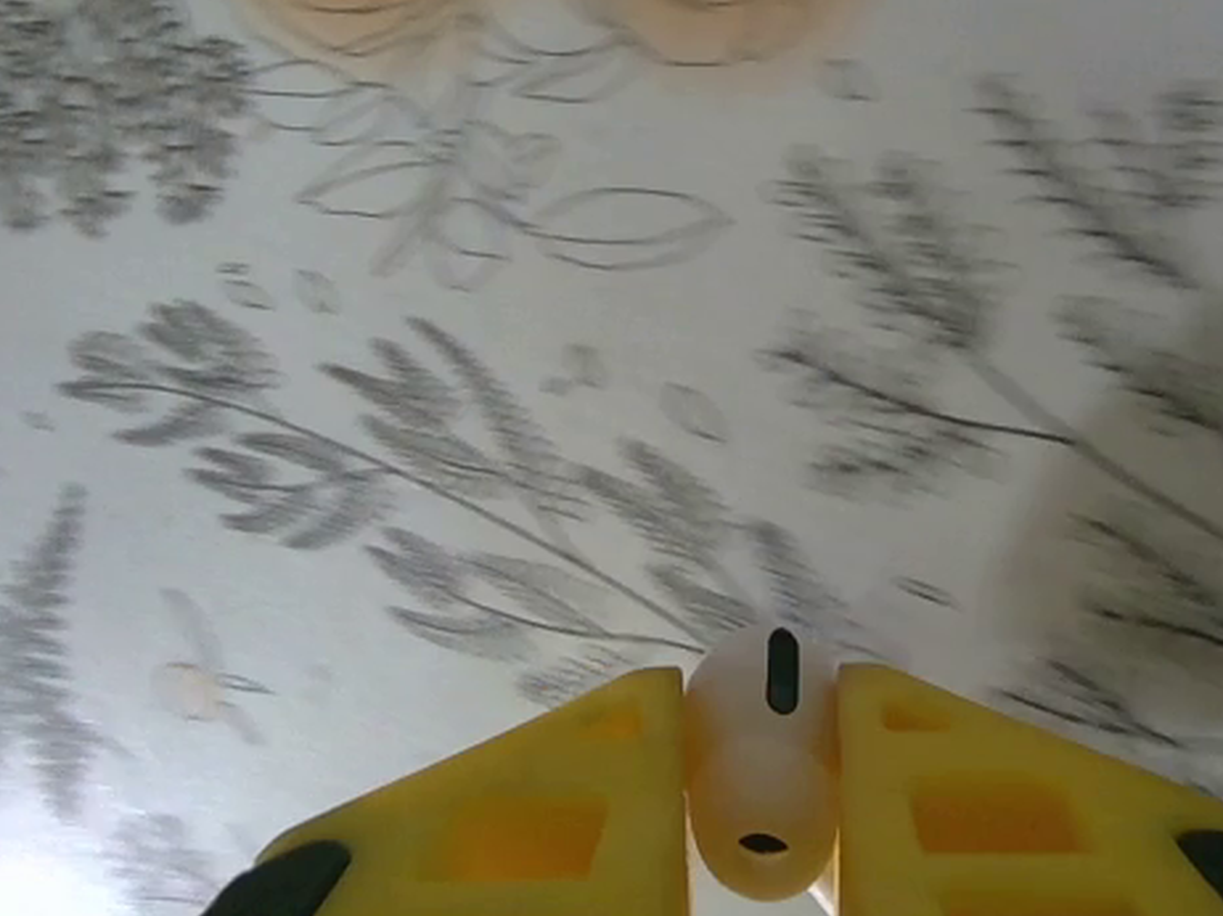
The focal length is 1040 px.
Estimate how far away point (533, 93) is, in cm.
10.9
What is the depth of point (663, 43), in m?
0.104
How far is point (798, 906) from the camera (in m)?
0.113
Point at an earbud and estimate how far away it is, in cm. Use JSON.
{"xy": [758, 700], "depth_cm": 9.0}
